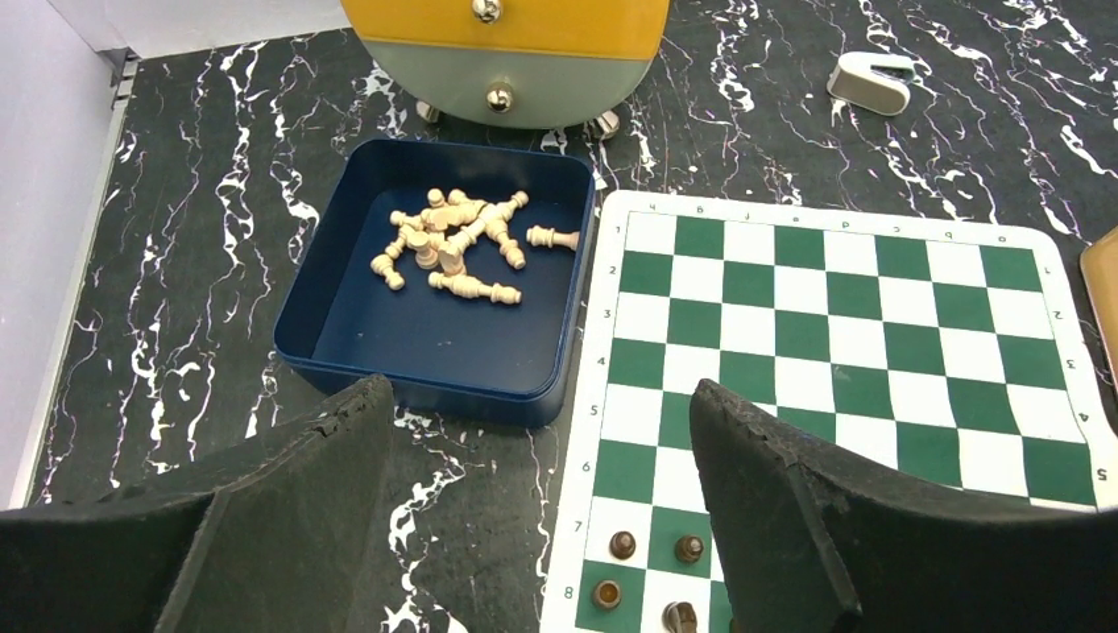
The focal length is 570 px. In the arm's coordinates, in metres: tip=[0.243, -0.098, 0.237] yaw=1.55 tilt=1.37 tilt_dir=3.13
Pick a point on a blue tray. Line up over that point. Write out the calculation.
Blue tray: at (471, 355)
Spot straight below the gripper: (561, 523)
Error right in the picture: about -0.062 m
Error up in the picture: about 0.112 m
Picture right, in the arm's axes = (cos(yaw), sin(yaw)) = (cos(1.55), sin(1.55)) = (0.021, 1.000)
Picture up, in the arm's axes = (-sin(yaw), cos(yaw)) = (-1.000, 0.021)
Move = error right * picture right + error up * picture up = -0.062 * (0.021, 1.000) + 0.112 * (-1.000, 0.021) = (-0.113, -0.060) m
New position = tip + move = (0.243, -0.098) + (-0.113, -0.060) = (0.130, -0.158) m
Distance to move = sqrt((-0.113)^2 + (-0.060)^2) = 0.128 m
Lined up to begin with (within 0.02 m)? 0.128 >= 0.02, so no
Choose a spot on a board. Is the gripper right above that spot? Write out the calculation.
Board: at (882, 323)
Spot straight below the gripper: (561, 523)
Error right in the picture: about 0.224 m
Error up in the picture: about 0.130 m
Picture right, in the arm's axes = (cos(yaw), sin(yaw)) = (cos(1.55), sin(1.55)) = (0.021, 1.000)
Picture up, in the arm's axes = (-sin(yaw), cos(yaw)) = (-1.000, 0.021)
Move = error right * picture right + error up * picture up = 0.224 * (0.021, 1.000) + 0.130 * (-1.000, 0.021) = (-0.125, 0.227) m
New position = tip + move = (0.243, -0.098) + (-0.125, 0.227) = (0.118, 0.129) m
Distance to move = sqrt((-0.125)^2 + 0.227^2) = 0.259 m
Lined up (within 0.02 m)? 0.259 >= 0.02, so no
